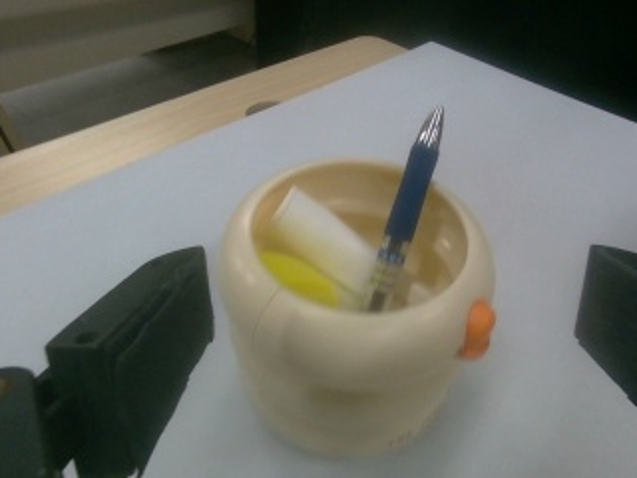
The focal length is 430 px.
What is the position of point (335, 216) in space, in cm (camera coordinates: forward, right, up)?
(19.4, 0.8, 1.0)

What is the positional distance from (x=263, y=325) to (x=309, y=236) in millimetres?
51

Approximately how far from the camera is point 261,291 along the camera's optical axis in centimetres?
13.6

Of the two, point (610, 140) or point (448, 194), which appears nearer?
point (448, 194)

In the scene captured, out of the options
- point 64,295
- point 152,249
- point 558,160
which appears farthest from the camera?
point 558,160

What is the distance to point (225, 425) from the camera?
7.90 inches

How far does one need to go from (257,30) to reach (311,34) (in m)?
0.355

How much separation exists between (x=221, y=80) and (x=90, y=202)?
173.1 cm

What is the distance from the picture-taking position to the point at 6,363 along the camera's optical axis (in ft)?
0.724

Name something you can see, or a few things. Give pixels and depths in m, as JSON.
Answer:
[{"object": "blue pen", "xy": [407, 214], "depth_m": 0.170}, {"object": "round cream pot", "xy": [353, 337], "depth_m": 0.127}, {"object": "white stick", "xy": [323, 241], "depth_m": 0.175}, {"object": "small orange bump", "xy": [476, 329], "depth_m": 0.135}]

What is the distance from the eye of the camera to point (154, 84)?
181.6 cm

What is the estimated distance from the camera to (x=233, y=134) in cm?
37.0

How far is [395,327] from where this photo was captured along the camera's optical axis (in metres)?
0.127

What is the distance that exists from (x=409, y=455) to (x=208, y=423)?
9.3cm

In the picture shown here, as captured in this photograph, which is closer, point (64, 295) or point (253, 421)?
point (253, 421)

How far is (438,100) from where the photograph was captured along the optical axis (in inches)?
16.87

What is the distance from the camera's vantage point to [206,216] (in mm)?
298

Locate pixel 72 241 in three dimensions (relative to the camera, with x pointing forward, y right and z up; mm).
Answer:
(278, -151, -2)
